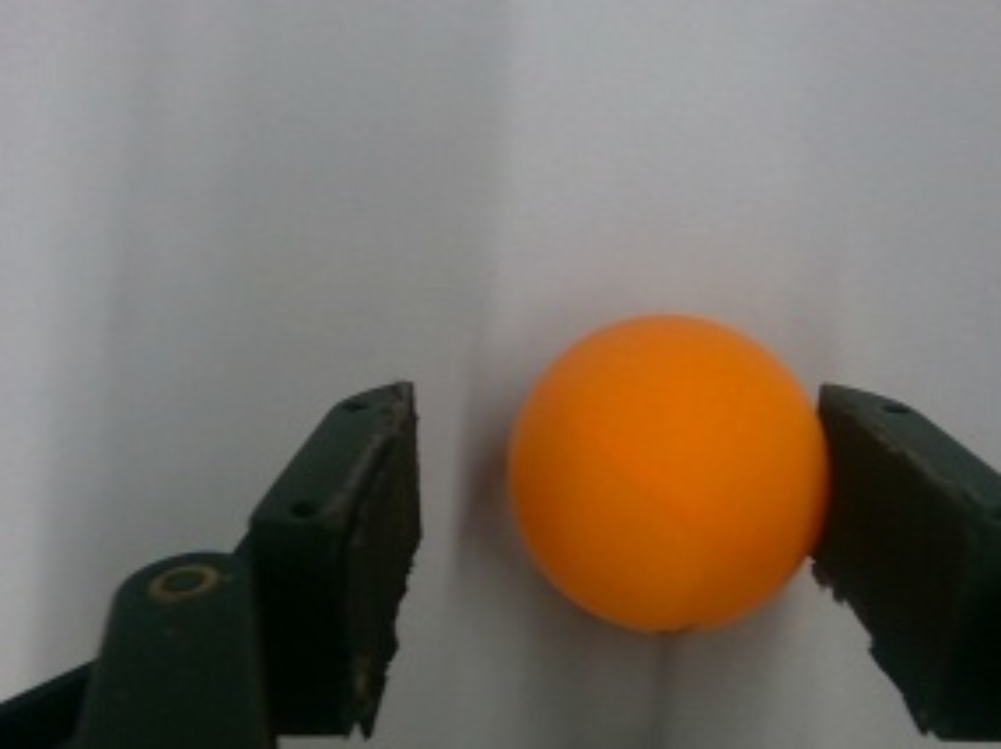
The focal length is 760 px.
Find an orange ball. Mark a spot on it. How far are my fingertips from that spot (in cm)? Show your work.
Where the fingertips would meet: at (614, 442), depth ≈ 11.4 cm
Orange ball: at (666, 474), depth ≈ 8.6 cm
Ahead = object depth - fingertip depth = 8.6 - 11.4 = -2.8 cm
Right of the fingertips ≈ 0.4 cm
Down from the fingertips ≈ 0.2 cm
Total distance = √(ahead² + right² + down²) = √((-2.8)² + 0.4² + 0.2²) = 2.8 cm
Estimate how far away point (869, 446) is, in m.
0.08
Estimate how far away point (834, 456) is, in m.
0.09
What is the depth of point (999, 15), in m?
0.12
